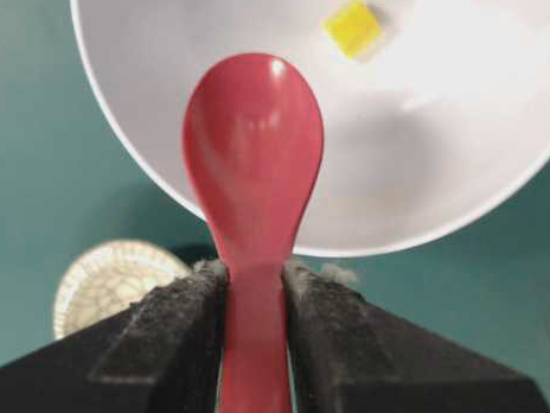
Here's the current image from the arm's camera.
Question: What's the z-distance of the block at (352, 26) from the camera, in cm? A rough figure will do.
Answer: The block at (352, 26) sits about 27cm away.

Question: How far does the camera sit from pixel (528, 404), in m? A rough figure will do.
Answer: It's roughly 0.08m from the lens.

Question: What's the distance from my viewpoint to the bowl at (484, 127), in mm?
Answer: The bowl at (484, 127) sits about 255mm away.

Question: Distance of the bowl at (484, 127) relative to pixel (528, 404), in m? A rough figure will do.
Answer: Around 0.19m, point to point.

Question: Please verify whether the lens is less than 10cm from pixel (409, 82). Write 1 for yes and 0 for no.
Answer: 0

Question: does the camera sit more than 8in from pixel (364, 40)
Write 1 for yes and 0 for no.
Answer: 1

